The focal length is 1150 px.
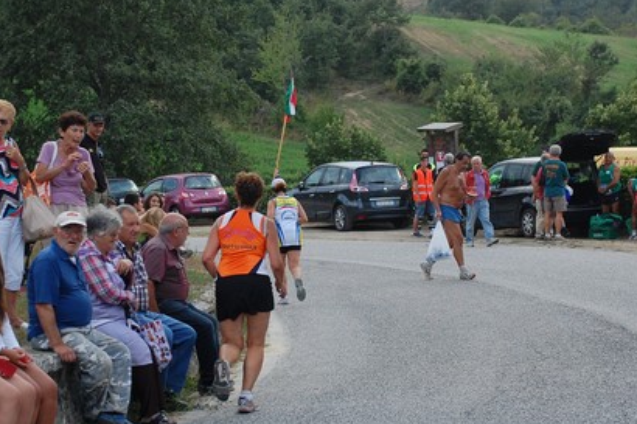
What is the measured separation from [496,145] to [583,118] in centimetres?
1493

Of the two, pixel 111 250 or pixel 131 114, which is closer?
pixel 111 250

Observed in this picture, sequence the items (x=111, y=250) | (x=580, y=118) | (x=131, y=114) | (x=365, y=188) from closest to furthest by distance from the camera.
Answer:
(x=111, y=250)
(x=365, y=188)
(x=131, y=114)
(x=580, y=118)

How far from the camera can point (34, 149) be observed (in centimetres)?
4794

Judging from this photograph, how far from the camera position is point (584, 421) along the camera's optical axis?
7.75 meters

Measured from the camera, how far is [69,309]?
329 inches

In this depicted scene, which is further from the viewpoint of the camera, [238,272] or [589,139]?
[589,139]

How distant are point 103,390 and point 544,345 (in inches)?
185

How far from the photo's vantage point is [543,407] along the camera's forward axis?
828cm

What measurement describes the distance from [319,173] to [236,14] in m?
24.9

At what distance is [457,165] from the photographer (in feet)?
59.7

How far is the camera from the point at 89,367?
8.29 meters

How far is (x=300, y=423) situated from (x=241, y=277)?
1.49 m

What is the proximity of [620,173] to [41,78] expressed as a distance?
92.3 feet

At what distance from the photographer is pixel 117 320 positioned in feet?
29.1

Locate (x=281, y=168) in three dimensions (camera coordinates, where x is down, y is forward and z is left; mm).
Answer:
(-2254, 59624, 1893)

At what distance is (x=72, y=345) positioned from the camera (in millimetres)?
8308

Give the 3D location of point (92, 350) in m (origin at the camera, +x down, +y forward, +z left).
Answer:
(1.01, 8.33, 1.64)

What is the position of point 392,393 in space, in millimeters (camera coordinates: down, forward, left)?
(1448, 9166, -587)

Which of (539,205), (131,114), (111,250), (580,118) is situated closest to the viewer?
(111,250)

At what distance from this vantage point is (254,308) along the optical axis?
30.3 feet

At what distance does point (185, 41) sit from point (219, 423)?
4357cm

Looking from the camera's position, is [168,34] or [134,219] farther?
[168,34]
